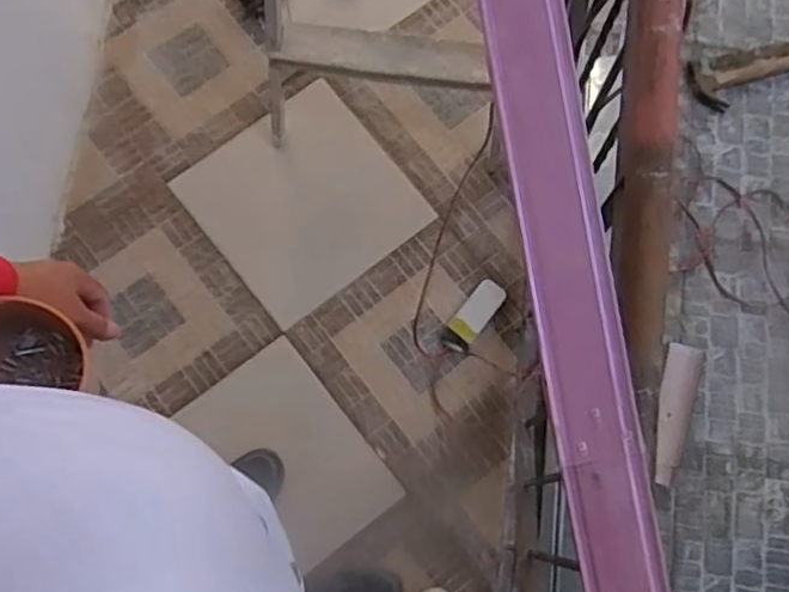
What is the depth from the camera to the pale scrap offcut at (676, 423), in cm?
144.9
